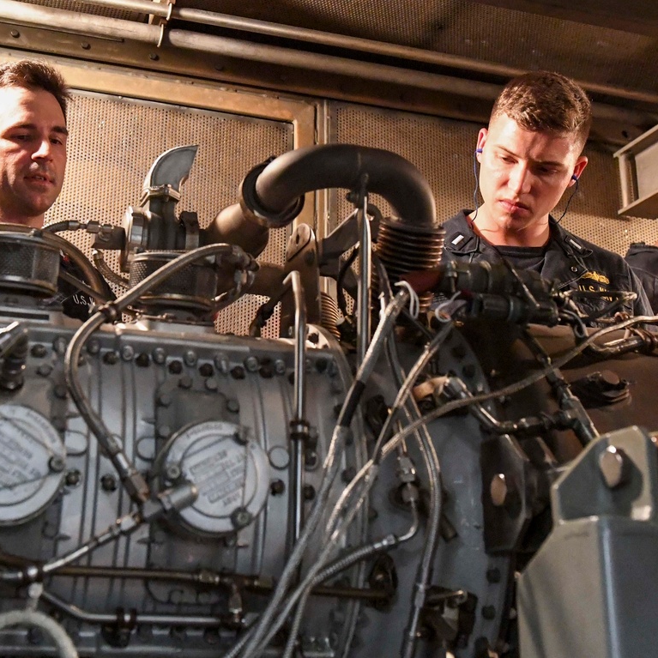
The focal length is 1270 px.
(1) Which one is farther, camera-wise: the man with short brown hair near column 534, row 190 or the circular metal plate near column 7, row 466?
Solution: the man with short brown hair
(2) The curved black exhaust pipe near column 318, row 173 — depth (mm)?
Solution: 1498 mm
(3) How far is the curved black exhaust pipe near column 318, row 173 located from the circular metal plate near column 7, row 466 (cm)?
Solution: 49.0 cm
